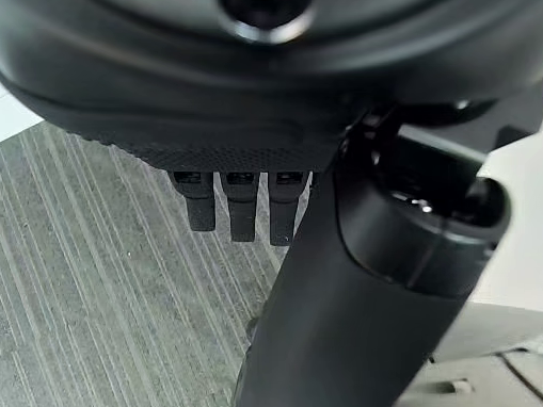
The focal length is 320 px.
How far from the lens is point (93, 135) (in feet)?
0.205

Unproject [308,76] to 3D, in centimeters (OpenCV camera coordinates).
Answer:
(0.6, -1.9, 5.0)

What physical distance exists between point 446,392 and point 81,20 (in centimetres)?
10.9

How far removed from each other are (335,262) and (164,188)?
0.596 m

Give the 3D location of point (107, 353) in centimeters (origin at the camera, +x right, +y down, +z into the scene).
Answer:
(-29.2, 26.7, 55.3)

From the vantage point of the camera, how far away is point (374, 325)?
0.206ft

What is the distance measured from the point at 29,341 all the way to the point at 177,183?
642mm

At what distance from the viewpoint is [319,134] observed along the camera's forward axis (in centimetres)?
6.2

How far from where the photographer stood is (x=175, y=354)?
1.808 feet

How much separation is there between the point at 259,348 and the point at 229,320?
0.513 m

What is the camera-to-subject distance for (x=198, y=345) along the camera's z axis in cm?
55.3

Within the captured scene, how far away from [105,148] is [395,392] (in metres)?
0.681

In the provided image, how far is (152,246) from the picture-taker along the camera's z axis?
23.31 inches

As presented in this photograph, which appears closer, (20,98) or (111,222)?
(20,98)

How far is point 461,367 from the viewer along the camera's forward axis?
0.295 ft

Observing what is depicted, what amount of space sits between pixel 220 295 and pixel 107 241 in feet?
0.770

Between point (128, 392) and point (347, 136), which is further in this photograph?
point (128, 392)

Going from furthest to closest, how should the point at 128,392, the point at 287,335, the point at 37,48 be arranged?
the point at 128,392 > the point at 287,335 > the point at 37,48

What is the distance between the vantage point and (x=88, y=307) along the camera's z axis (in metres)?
0.570

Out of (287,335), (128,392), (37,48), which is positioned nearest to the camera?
(37,48)

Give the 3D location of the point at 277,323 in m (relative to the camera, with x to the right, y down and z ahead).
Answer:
(0.002, 0.029, 0.077)

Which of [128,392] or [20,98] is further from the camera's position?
[128,392]

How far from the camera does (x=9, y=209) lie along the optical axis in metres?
0.613
